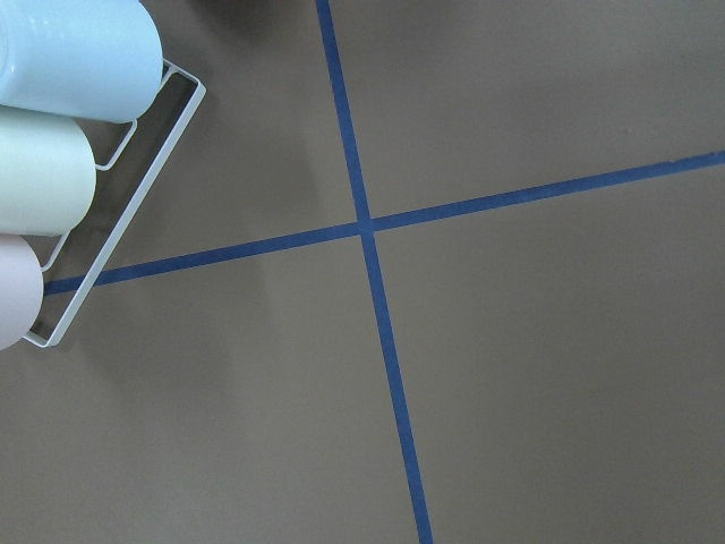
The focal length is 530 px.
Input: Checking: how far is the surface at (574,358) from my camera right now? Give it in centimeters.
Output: roughly 39.3cm
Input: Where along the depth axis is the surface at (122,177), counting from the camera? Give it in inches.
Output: roughly 15.7in
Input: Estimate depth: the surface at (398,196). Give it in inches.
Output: roughly 15.7in
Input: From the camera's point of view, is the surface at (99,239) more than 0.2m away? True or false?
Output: true
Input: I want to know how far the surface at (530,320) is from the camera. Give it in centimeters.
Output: roughly 39.4cm
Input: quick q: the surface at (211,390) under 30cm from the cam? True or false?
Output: false
